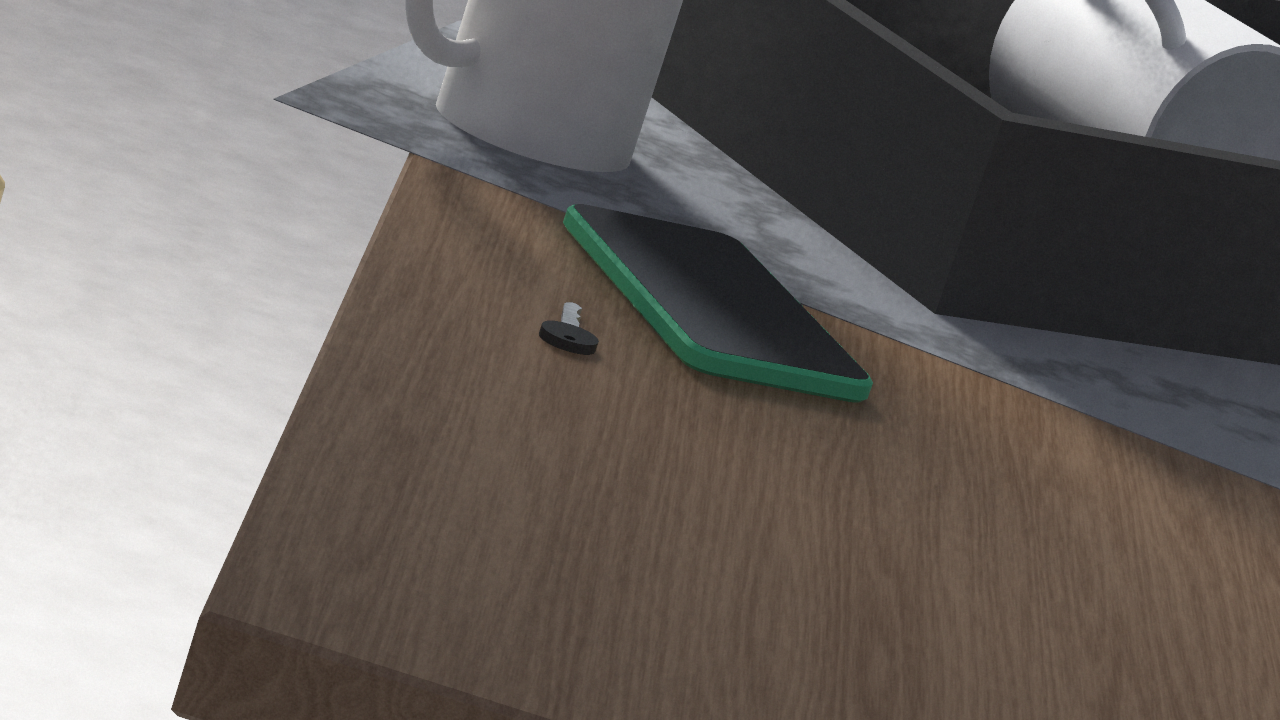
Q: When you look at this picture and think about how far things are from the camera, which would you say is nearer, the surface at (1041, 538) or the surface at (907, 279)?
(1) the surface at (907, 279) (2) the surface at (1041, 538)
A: 2
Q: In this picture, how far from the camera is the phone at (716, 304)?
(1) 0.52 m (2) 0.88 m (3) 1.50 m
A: 3
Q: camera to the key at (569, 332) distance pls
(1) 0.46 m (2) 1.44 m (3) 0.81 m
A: 2
